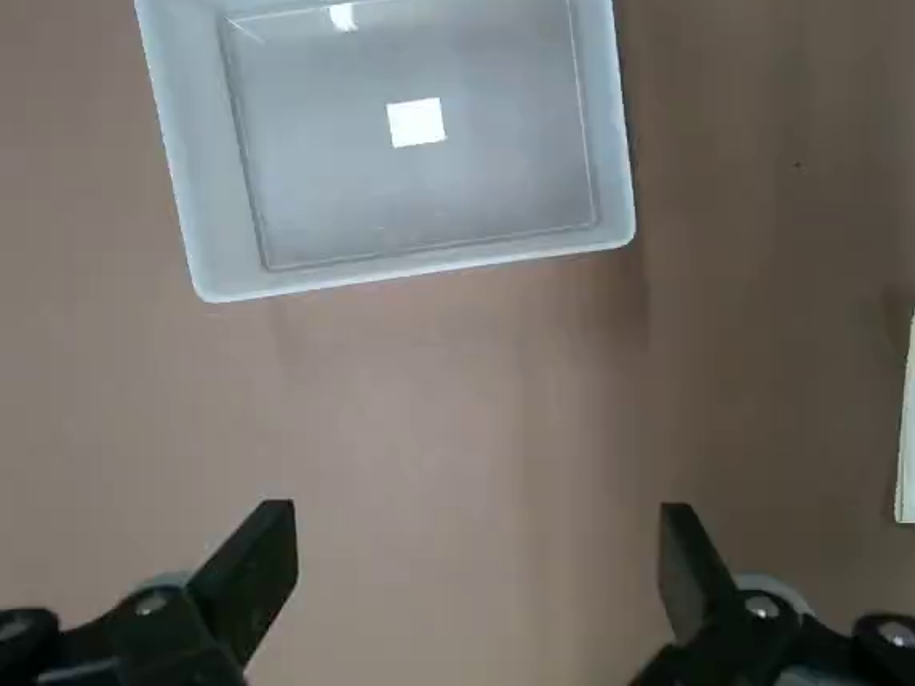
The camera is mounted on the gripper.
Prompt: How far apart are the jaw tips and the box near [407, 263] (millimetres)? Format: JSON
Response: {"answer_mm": 345}

